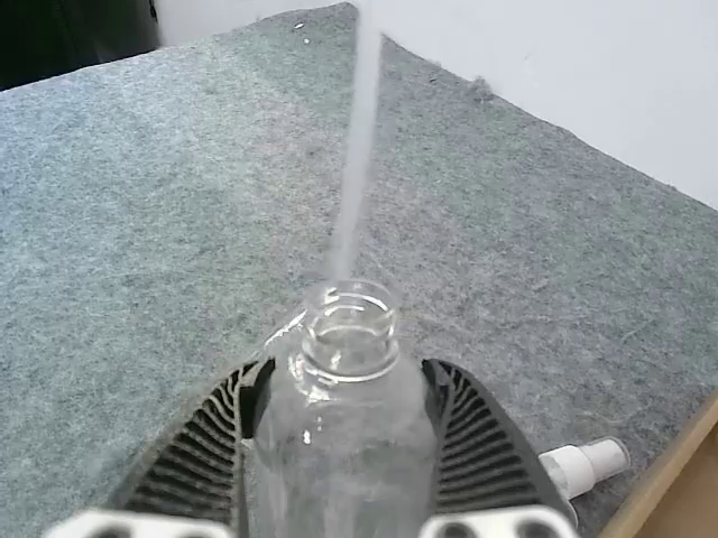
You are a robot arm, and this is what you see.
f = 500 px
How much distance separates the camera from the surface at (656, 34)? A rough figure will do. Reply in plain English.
I'd estimate 38 cm.

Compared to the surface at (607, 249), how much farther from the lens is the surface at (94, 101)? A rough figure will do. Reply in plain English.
That's about 7 cm.

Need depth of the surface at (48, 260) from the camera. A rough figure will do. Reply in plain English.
I'd say 32 cm.

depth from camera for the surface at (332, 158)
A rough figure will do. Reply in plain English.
It's 40 cm away.

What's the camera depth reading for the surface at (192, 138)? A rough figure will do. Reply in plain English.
40 cm, roughly.

